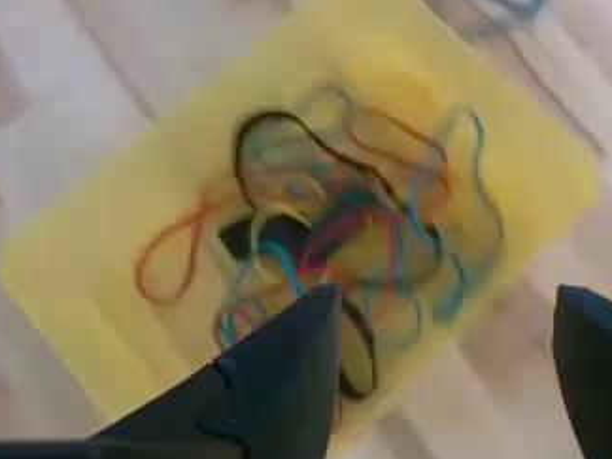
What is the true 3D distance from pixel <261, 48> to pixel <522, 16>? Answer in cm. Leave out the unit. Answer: 17.1
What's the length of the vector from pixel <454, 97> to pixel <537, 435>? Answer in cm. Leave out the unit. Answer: 20.6
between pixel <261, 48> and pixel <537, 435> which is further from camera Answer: pixel <261, 48>
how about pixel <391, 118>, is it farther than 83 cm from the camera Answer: no
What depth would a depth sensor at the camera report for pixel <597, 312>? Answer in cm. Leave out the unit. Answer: 8.9
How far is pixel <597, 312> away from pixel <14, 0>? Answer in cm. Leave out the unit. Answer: 45.6
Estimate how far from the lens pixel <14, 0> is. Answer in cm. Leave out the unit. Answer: 44.1
